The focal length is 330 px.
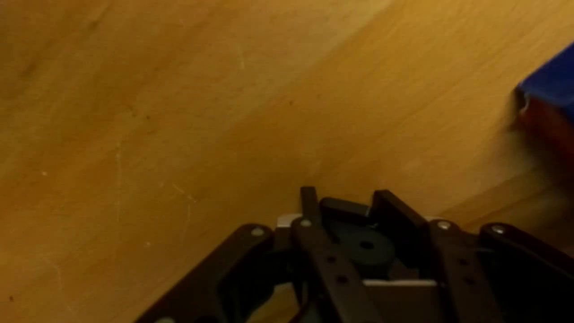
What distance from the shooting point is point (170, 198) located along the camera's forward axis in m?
0.19

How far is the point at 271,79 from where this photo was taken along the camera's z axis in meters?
0.15

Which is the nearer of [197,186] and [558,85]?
[558,85]

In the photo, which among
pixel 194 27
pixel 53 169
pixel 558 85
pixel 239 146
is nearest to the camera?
pixel 558 85

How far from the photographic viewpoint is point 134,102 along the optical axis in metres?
0.17

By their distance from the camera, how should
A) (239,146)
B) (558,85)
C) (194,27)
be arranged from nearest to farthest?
1. (558,85)
2. (194,27)
3. (239,146)

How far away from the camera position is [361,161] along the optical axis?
16.0 centimetres

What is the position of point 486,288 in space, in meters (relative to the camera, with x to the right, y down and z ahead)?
(0.052, 0.033, 0.086)

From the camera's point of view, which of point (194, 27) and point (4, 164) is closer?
point (194, 27)

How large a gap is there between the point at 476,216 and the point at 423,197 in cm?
2.8

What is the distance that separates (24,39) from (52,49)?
0.01 m

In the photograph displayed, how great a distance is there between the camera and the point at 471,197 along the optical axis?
0.16 m

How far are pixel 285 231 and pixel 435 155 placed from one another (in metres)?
0.08

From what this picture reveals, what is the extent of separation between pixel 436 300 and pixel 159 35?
150mm

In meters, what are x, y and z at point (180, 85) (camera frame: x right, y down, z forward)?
(-0.052, -0.038, 0.159)

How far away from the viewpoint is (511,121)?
14.2 centimetres

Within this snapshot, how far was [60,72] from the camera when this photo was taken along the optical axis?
16.5 cm

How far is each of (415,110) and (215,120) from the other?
0.309ft

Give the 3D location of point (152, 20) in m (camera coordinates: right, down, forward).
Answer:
(-0.061, -0.064, 0.148)

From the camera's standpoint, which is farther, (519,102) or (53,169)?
(53,169)

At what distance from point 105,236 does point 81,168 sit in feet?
0.16

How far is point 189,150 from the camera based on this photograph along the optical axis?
17.3cm

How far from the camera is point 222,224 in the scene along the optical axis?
0.623ft
